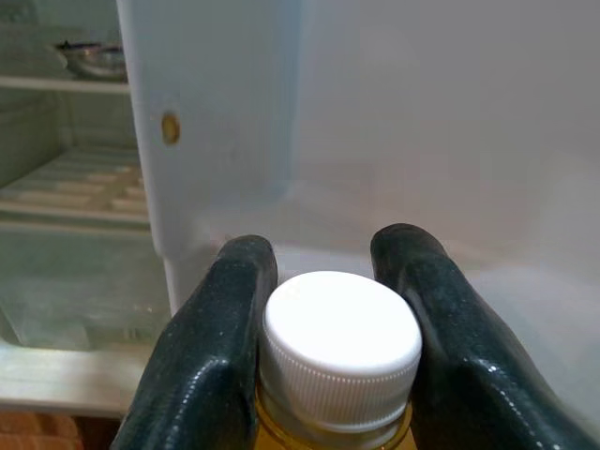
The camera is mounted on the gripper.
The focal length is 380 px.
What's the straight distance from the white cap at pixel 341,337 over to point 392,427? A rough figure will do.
18 mm

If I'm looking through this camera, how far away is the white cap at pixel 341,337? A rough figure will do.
The camera is 61 mm from the white cap at pixel 341,337.

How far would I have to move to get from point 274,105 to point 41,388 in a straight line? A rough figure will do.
They're about 566 mm apart.

